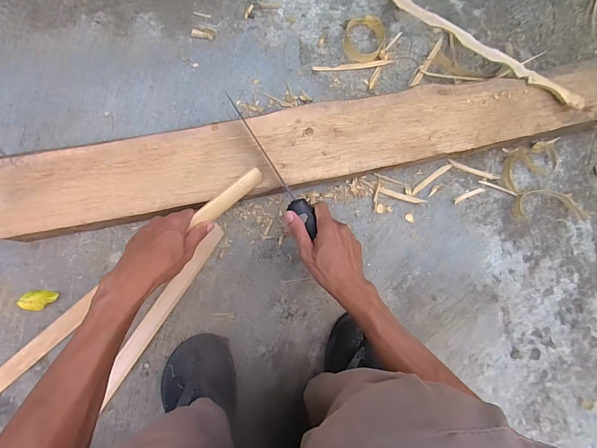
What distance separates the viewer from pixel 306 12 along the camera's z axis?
0.579 m

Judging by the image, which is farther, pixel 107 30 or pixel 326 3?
pixel 326 3

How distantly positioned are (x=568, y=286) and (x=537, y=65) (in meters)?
0.413

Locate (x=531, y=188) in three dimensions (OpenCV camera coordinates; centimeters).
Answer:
(41.8, -6.4, 61.3)

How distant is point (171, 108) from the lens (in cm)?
53.1

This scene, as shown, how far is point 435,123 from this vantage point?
0.542 meters

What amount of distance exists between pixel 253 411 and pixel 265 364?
2.74 inches

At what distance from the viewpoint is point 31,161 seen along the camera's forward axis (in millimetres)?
440

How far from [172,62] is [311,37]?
24.3 cm

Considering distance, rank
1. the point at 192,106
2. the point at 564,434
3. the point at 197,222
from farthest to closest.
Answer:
1. the point at 564,434
2. the point at 192,106
3. the point at 197,222

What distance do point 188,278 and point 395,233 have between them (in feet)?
1.171

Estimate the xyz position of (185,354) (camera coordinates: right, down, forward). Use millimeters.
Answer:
(-172, 197, 485)

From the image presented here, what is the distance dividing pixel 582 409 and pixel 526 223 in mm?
337

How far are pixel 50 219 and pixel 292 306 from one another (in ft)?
1.243

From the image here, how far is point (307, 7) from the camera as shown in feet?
1.899

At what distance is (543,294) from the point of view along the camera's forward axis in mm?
609

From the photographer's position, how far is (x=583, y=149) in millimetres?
639

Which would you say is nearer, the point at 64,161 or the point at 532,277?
the point at 64,161

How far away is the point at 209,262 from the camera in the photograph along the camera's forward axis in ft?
1.701

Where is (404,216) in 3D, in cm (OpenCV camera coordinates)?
(18.3, -1.3, 57.8)

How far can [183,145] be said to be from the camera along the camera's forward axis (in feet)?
1.578

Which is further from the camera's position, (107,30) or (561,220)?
(561,220)

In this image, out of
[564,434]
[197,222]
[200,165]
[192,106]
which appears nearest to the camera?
[197,222]
